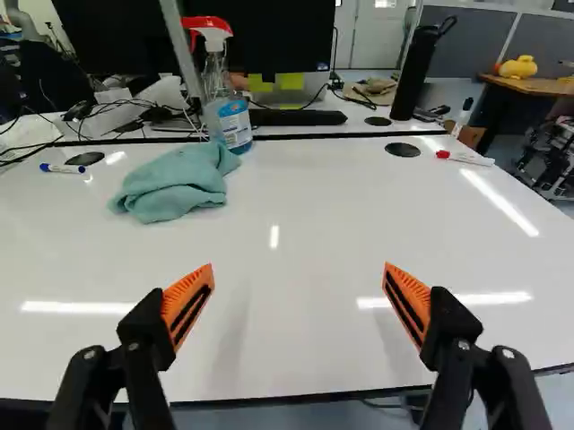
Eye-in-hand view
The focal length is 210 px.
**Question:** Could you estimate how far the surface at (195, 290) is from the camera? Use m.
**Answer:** about 0.152 metres

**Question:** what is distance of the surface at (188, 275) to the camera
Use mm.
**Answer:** about 155 millimetres

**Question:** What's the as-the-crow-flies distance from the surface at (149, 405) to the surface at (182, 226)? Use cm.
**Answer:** about 30.7 centimetres

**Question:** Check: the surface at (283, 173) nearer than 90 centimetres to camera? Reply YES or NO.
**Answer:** YES

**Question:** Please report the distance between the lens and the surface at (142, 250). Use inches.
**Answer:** about 12.2 inches

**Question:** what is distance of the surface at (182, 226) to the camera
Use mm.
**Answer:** about 351 millimetres

